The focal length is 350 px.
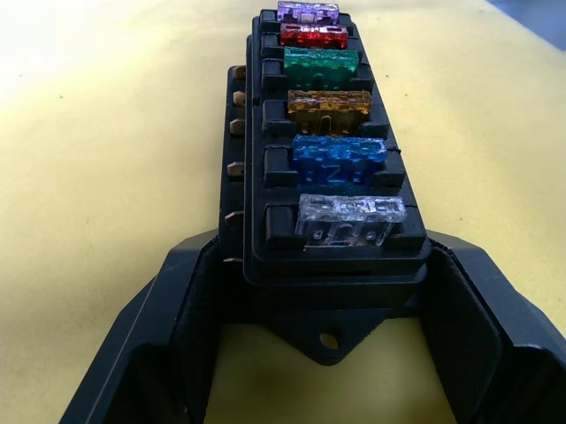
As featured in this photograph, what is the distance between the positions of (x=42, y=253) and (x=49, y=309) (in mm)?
19

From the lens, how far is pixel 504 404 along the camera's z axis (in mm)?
60

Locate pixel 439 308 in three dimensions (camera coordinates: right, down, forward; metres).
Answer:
(0.034, 0.022, 0.075)

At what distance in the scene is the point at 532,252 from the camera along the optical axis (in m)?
0.10

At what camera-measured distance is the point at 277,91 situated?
0.10 m

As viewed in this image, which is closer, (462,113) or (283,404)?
(283,404)

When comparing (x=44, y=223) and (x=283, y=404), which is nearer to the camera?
(x=283, y=404)

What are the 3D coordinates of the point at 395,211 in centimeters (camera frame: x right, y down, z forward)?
(2.2, 0.1, 6.8)

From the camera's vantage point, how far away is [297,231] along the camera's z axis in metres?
0.07

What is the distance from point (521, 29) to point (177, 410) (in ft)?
0.81

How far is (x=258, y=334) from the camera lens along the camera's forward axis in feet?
0.27

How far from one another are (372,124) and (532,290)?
0.201 ft

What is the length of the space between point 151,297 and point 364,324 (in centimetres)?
4.5

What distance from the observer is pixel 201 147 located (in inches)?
5.00

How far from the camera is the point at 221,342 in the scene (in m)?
0.08

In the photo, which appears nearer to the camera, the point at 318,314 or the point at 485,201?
the point at 318,314

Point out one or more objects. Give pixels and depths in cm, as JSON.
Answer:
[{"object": "yellow foam mat", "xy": [105, 132], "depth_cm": 13.5}, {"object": "black rectangular plastic fuse box", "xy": [265, 168], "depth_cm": 7.8}]

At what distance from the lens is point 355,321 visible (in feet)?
0.25
